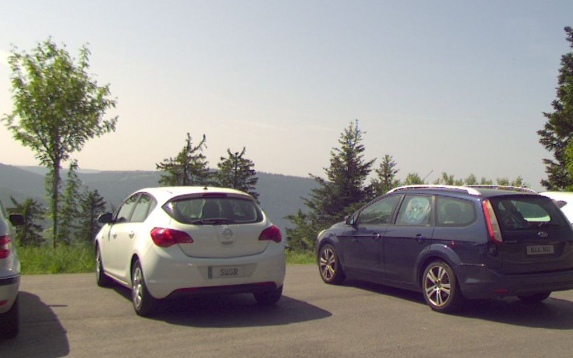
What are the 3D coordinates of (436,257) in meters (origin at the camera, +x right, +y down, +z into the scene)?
(1.90, 0.95, 7.86)

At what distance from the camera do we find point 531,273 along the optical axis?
7031mm

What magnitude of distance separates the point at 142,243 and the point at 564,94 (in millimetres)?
23279

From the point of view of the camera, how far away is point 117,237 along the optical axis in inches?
333

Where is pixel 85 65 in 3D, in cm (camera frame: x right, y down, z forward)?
(-418, -228, 1345)

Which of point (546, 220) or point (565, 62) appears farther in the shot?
point (565, 62)

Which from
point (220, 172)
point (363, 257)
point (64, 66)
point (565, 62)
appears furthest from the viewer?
point (220, 172)

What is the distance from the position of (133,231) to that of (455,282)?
3910mm

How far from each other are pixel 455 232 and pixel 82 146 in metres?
9.19

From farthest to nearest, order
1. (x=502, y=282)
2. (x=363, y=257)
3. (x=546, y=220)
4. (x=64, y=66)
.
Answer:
(x=64, y=66) > (x=363, y=257) > (x=546, y=220) > (x=502, y=282)

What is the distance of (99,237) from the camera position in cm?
964

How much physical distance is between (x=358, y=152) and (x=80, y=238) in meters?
18.0

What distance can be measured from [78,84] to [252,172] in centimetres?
6319

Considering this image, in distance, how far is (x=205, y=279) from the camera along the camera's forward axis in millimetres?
7099

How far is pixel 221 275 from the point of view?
7.12 meters

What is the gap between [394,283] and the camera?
858cm

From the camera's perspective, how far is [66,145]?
13546 millimetres

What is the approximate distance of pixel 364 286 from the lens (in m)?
9.35

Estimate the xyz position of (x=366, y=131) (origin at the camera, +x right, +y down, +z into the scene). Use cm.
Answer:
(381, -216, 2956)

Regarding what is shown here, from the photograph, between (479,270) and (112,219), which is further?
(112,219)

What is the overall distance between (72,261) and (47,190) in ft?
7.64

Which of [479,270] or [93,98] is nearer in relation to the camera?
[479,270]

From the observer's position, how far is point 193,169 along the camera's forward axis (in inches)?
2840
